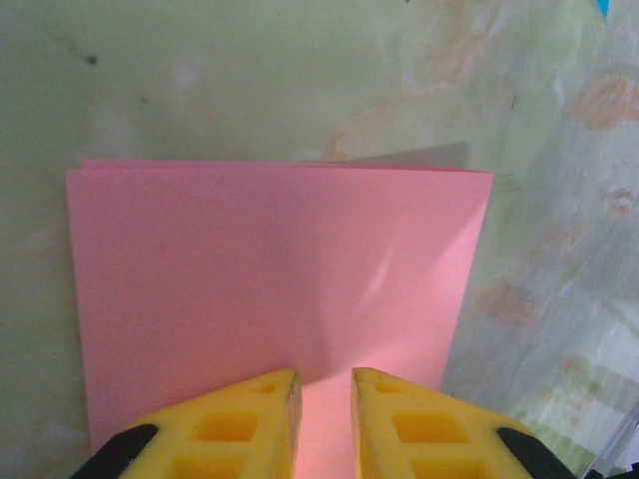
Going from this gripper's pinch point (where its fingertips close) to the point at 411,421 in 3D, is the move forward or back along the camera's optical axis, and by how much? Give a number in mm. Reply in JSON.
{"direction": "back", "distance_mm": 25}

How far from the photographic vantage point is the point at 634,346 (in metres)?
0.389

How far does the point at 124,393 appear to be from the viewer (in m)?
0.066

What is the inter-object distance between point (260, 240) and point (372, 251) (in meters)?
0.032

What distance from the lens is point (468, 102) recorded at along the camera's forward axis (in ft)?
0.357

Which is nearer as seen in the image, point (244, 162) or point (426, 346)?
point (244, 162)

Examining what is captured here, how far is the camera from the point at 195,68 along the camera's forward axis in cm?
6.1

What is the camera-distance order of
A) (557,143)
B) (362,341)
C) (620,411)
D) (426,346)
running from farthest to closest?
1. (620,411)
2. (557,143)
3. (426,346)
4. (362,341)

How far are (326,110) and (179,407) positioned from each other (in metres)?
0.063

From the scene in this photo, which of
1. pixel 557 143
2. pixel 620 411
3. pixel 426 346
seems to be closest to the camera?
pixel 426 346

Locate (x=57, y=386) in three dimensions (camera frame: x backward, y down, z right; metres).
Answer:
(-0.060, 0.023, -0.041)

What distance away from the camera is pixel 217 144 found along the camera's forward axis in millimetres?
66

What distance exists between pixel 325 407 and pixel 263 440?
0.044 meters

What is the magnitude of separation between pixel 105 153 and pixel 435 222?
0.268ft

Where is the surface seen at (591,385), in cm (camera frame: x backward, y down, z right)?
(-30.7, 11.6, 21.5)

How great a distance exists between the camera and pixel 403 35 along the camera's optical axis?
0.285 feet

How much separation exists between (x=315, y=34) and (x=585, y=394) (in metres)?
0.348

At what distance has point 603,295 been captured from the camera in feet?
0.849

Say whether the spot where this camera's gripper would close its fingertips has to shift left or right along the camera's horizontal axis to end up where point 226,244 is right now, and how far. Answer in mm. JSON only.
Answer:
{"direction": "left", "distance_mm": 18}

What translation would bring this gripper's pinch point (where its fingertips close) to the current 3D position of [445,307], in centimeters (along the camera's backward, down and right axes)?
(-2.9, -0.8, 3.9)

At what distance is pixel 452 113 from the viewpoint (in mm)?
105

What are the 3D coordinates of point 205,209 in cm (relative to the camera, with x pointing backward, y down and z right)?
(-6.6, -0.5, -1.9)

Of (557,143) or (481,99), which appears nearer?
(481,99)

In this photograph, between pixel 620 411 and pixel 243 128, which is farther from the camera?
pixel 620 411

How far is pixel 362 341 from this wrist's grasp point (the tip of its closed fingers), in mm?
13

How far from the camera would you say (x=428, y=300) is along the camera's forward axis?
0.117m

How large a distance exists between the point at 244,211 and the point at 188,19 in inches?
1.23
